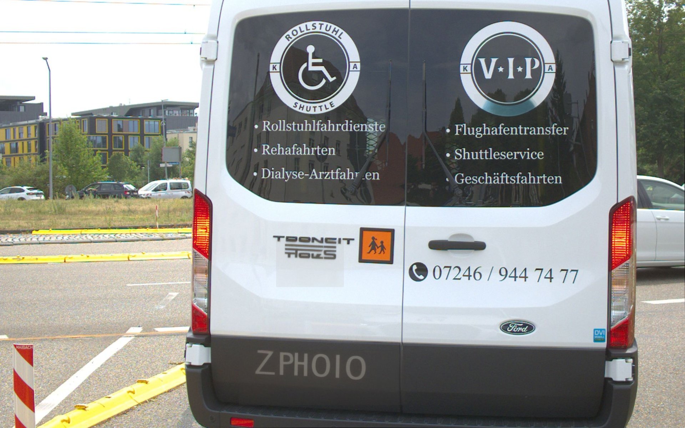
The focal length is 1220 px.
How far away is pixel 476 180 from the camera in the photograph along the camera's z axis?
16.8ft

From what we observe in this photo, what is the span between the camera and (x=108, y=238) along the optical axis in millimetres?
24424

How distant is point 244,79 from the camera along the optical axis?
5193 mm

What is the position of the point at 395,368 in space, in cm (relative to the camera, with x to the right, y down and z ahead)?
(23, 65, 501)

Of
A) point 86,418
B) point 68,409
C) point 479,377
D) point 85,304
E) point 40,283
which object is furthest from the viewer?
point 40,283

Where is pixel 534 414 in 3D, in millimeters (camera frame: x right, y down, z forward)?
(793, 833, 4996)

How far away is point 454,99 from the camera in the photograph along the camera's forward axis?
197 inches

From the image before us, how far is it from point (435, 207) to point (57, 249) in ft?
59.4

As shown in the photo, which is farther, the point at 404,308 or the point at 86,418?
the point at 86,418

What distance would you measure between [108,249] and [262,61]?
56.5ft

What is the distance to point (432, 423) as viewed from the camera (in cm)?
504

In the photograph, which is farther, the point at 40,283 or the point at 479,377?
the point at 40,283

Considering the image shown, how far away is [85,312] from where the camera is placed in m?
13.2

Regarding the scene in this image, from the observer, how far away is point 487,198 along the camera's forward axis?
198 inches

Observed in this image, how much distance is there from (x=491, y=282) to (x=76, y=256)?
50.4 ft

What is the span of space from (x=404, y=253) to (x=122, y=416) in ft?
10.4

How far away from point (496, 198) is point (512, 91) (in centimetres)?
45

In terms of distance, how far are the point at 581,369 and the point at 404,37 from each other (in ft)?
5.05

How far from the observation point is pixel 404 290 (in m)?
5.08

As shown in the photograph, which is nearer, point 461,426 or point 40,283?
point 461,426

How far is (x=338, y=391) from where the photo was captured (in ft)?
16.8

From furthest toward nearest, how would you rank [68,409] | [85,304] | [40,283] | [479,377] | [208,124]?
[40,283], [85,304], [68,409], [208,124], [479,377]

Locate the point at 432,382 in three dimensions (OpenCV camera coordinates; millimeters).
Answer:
(378, 703, 5012)
